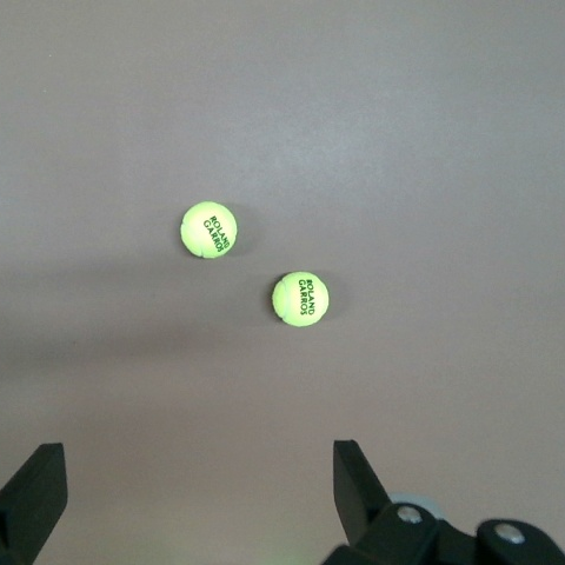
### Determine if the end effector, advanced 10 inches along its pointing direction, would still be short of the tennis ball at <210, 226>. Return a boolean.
True

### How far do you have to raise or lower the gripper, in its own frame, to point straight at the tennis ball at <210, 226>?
Up: 3.3 inches

